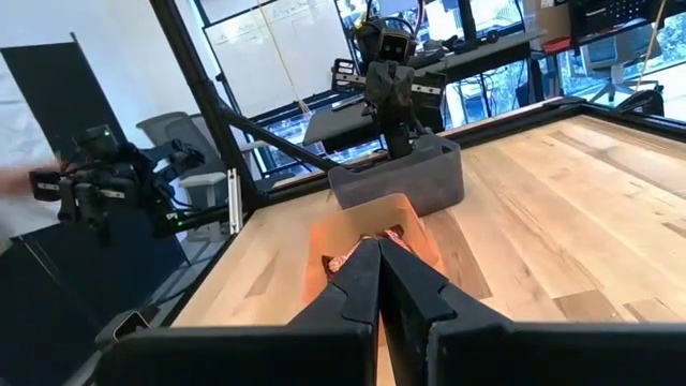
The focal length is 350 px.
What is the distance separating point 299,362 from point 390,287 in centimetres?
5.0

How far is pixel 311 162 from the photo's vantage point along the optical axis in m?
0.751

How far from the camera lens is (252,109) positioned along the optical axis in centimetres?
335.4

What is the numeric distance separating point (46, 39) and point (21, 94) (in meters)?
0.492

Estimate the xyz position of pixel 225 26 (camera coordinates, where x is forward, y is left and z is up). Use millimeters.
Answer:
(3101, 1112, 1508)

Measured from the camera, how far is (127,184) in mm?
709

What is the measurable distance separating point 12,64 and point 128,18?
118.4cm

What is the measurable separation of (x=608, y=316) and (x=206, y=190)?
5.495ft

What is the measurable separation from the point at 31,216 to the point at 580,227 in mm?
2358

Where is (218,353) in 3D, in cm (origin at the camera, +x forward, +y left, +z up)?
(3.5, 1.3, -1.6)

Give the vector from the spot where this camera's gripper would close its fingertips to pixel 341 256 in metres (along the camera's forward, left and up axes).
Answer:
(0.304, 0.020, -0.056)

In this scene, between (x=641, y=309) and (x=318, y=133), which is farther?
(x=318, y=133)

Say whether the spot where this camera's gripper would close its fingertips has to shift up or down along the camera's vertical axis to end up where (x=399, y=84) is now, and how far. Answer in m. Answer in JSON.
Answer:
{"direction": "up", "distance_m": 0.185}

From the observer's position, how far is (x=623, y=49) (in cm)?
262.7

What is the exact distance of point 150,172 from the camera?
817 millimetres

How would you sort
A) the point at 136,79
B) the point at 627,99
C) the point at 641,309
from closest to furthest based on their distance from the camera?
1. the point at 641,309
2. the point at 627,99
3. the point at 136,79

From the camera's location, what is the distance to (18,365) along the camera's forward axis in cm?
163.9

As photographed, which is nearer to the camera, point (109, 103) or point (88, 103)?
point (88, 103)

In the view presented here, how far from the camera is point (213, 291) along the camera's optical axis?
513 mm

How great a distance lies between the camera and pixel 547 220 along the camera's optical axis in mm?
408

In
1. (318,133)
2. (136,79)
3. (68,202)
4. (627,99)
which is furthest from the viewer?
(136,79)

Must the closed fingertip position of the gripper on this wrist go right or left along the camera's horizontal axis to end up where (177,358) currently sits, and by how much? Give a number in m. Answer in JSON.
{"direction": "left", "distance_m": 0.028}

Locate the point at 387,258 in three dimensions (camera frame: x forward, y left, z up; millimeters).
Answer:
(89, -10, -16)

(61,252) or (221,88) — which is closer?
(61,252)

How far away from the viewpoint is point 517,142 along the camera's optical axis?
2.206 feet

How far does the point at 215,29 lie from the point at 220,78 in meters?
0.425

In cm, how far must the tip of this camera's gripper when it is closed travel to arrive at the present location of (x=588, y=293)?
27.7
